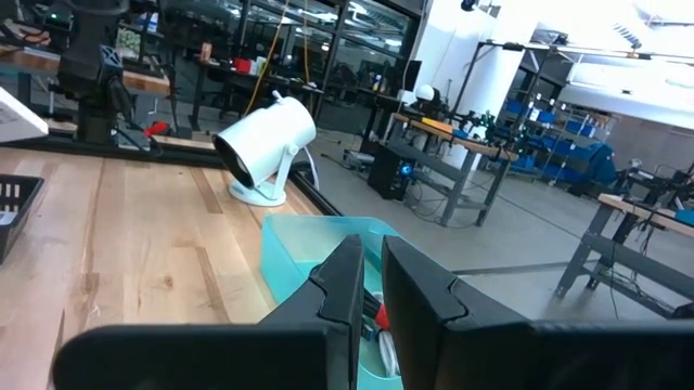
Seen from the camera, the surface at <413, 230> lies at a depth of 3125 mm.
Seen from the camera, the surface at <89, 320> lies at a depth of 296 mm.
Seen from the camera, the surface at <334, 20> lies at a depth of 4246 mm.
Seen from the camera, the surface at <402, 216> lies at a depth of 3369 mm.
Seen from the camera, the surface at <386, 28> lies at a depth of 4545 mm.
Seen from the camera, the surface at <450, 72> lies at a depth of 4548 mm.
